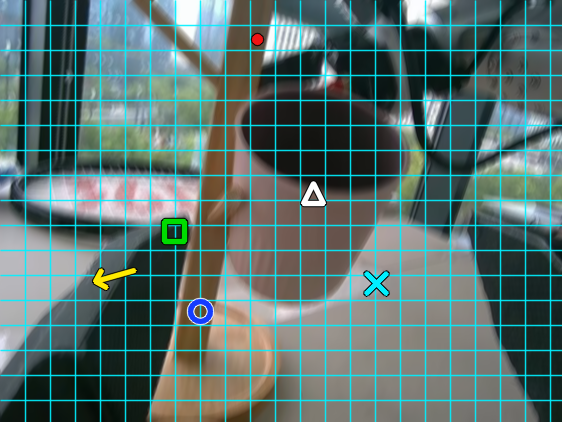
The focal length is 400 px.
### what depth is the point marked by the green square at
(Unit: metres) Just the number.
0.091

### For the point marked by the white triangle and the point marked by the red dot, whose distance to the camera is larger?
point marked by the red dot

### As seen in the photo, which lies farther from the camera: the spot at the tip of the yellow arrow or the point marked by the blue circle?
point marked by the blue circle

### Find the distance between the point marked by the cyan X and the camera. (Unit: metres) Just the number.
0.454

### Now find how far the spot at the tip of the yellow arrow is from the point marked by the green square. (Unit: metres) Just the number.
0.027

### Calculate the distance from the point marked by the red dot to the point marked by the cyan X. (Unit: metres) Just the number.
0.333

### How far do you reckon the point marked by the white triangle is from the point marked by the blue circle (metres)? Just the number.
0.144

